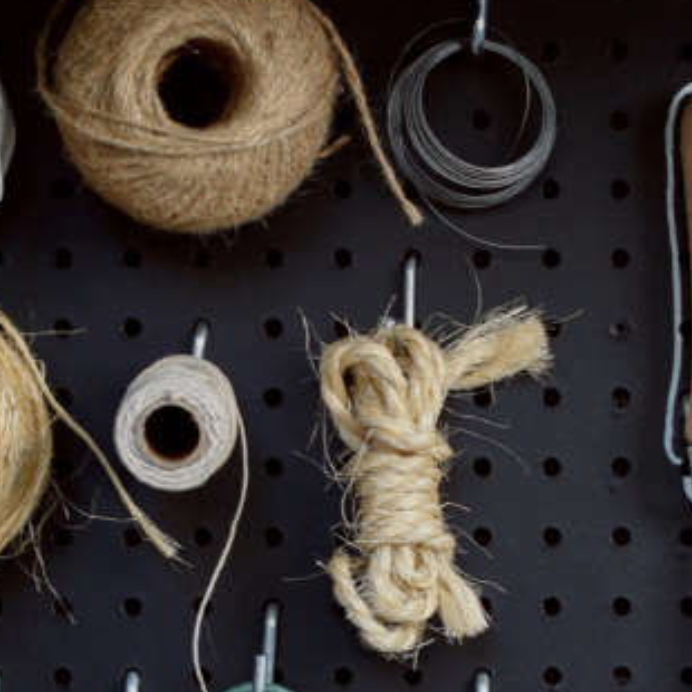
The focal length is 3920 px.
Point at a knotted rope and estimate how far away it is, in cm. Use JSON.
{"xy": [411, 469], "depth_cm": 131.8}
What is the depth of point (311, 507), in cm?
136.5
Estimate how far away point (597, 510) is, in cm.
136.5
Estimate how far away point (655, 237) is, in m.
1.37
